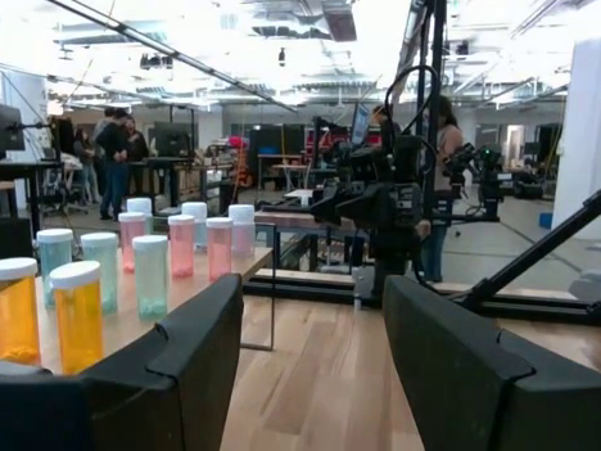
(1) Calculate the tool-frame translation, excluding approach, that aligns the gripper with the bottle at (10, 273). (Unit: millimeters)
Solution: 167mm to the left, 52mm down
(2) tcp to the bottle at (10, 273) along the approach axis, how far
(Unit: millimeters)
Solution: around 116mm
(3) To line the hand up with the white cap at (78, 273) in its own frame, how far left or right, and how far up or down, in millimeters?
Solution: 122mm to the left, 47mm down
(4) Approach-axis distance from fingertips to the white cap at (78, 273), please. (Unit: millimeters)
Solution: around 106mm
